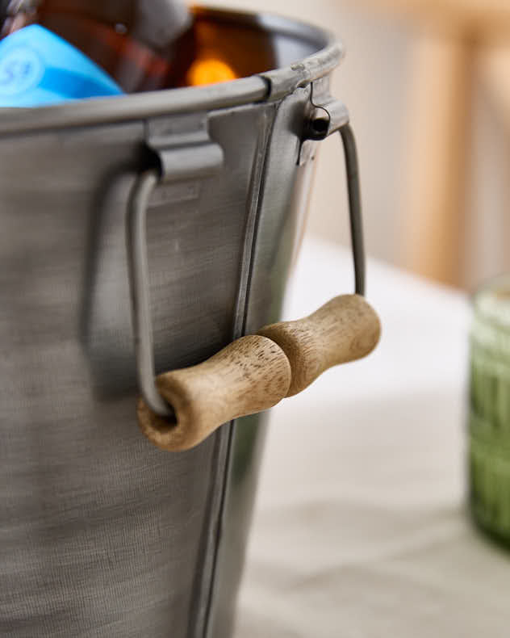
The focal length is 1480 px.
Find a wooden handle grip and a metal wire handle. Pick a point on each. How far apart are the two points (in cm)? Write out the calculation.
Wooden handle grip: pixel (258, 370), depth ≈ 44.1 cm
Metal wire handle: pixel (143, 266), depth ≈ 41.1 cm
Offset in the image plane ≈ 4.4 cm
Depth offset = 44.1 - 41.1 = 3.0 cm
Distance = √(offset in the image plane² + depth offset²) = √(4.4² + 3.0²) = 5.3 cm
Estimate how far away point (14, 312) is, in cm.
41.8
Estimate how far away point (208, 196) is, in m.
0.436
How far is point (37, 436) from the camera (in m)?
0.436
